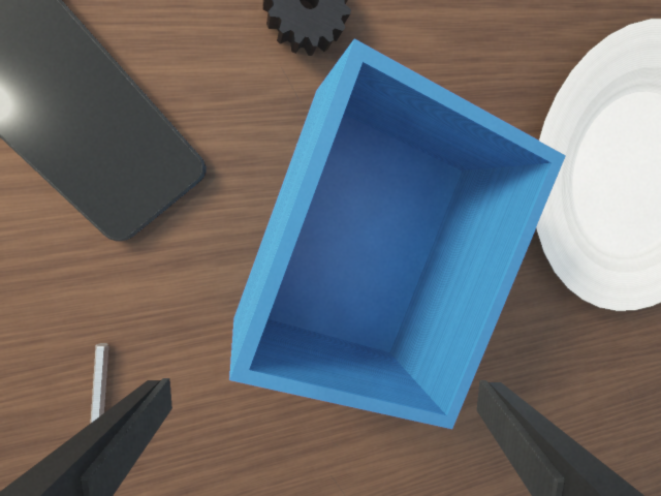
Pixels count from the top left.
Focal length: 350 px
I'd like to know the distance between the bin at pixel x=389, y=245 and the hex key at pixel x=99, y=380.
[1] 4.7 inches
[2] 15.5 inches
[3] 8.6 inches
3
Give the depth of the bin at pixel x=389, y=245 relative to the camera.
[1] 10.5 inches
[2] 5.0 inches
1
I'd like the distance from the camera to the phone at pixel x=87, y=121.
[1] 5.5 inches
[2] 8.0 inches
2
Which of the plate at pixel x=608, y=173 or the hex key at pixel x=99, y=380 is the shorter distance from the camera?
[1] the hex key
[2] the plate
1
Looking at this photo, what's the depth of the gear at pixel x=307, y=22?
[1] 8.4 inches
[2] 17.6 inches
1
Quick one: depth of the point at x=215, y=242?
[1] 16.6 inches
[2] 9.4 inches
[3] 5.3 inches
2
Need depth of the point at x=9, y=337 from the camera.
[1] 4.6 inches
[2] 8.5 inches
2
